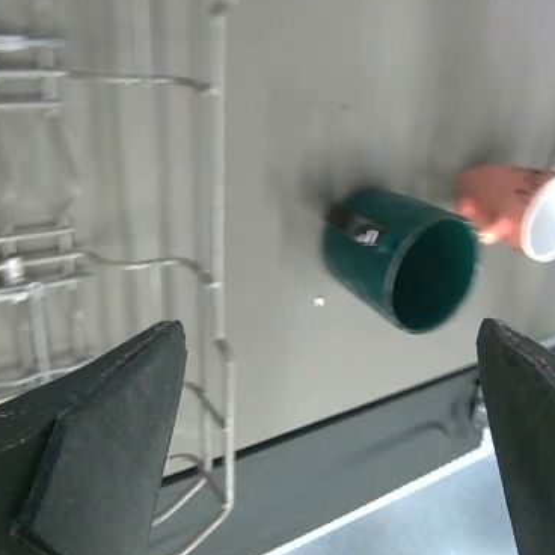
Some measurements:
Question: From the camera's viewpoint, should the pink mug at pixel column 527, row 208 be moved left or right to close the sideways gap to the green mug at pixel column 400, row 251?
Answer: Left.

Question: In this photo, which edge of the green mug at pixel column 400, row 251 faces toward the pink mug at pixel column 527, row 208: left or right?
Answer: Right.

